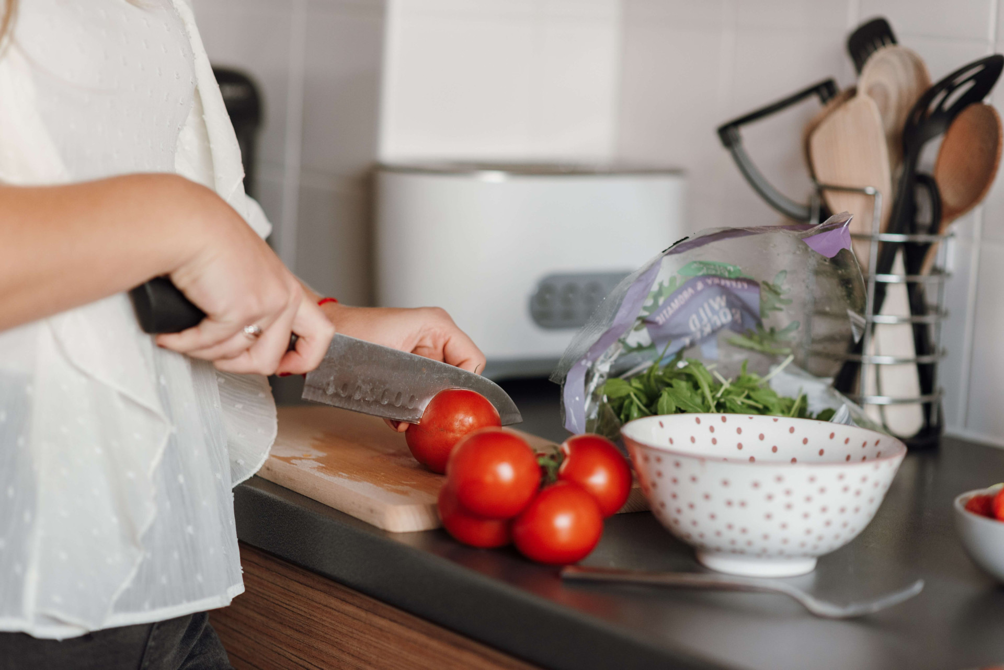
Find the distance between the wooden spoon @ 869,165 and the clear plastic salad bag @ 723,330. Answer: roughly 0.6 feet
would the wire utensil holder be more than 0.7 feet across Answer: no
Does the kitchen knife @ 343,364 fit in 0.06 feet of space side to side? Answer: no
